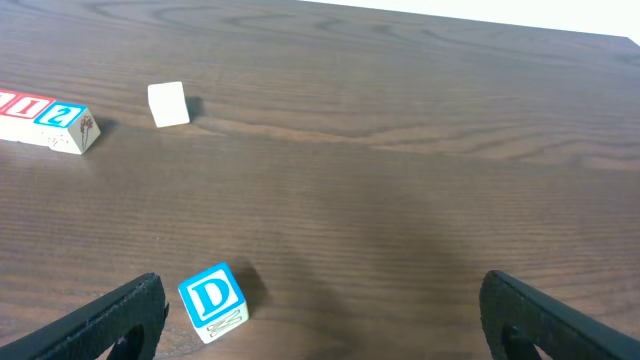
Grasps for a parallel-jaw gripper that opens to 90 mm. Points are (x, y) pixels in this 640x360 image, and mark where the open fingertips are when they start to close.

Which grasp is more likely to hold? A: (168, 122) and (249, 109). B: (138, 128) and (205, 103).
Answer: B

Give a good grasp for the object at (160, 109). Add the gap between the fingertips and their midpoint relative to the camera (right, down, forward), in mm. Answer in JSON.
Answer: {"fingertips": [[143, 114], [200, 108]], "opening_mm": 52, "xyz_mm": [-141, -65, 316]}

